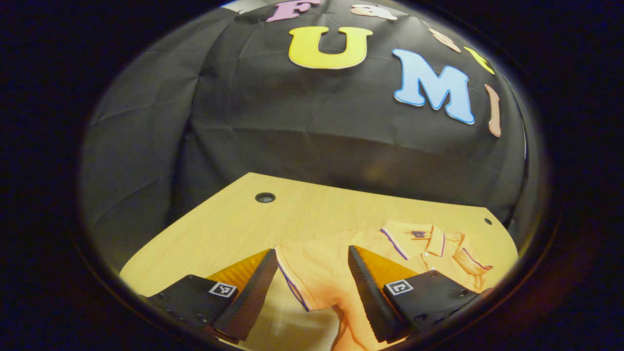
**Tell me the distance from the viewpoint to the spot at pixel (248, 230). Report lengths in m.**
0.288 m.

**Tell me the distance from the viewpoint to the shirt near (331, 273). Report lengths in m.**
0.208 m.

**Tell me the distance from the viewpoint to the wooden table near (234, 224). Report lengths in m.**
0.297 m.

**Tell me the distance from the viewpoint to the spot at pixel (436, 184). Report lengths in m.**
0.485 m.

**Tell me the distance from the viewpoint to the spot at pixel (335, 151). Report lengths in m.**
0.545 m.

